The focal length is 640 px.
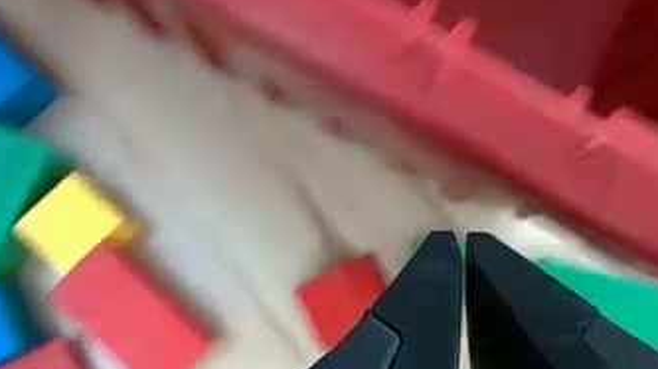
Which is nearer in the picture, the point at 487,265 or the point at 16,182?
the point at 487,265

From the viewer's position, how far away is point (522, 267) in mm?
87

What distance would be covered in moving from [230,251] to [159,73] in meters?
0.09

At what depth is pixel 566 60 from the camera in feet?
0.99

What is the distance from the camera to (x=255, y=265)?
0.30 m

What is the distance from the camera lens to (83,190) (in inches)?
10.93

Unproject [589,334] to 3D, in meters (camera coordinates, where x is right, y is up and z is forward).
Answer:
(0.028, -0.016, 0.067)

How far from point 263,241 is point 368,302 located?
5.6cm

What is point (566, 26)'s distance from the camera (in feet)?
1.00

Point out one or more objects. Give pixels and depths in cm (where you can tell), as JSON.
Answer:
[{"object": "green block", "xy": [625, 308]}, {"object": "red block", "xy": [342, 296], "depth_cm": 29.4}]

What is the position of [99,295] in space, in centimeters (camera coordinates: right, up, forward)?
(-9.2, -4.5, 27.8)

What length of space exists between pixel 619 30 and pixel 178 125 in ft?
0.72

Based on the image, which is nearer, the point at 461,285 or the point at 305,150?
the point at 461,285

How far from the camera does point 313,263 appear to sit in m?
0.30

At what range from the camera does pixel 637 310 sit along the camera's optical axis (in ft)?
0.98

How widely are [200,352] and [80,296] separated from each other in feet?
0.17

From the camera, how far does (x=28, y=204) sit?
27.9 cm
